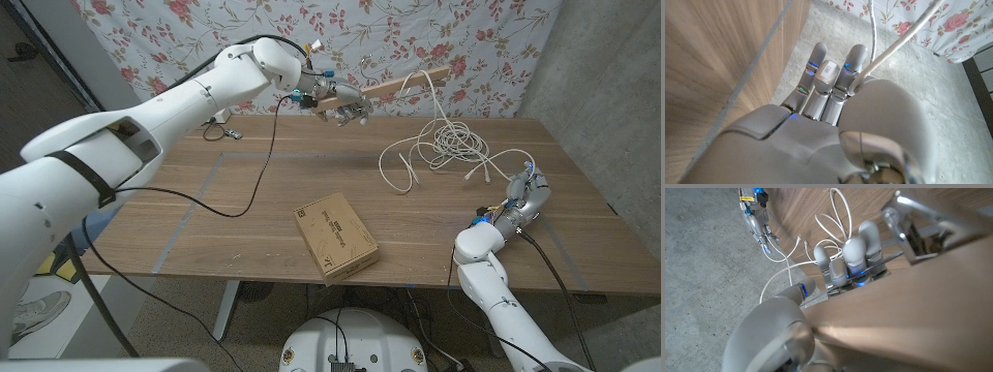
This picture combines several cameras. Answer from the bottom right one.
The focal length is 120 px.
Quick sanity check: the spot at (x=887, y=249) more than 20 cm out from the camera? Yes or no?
Yes
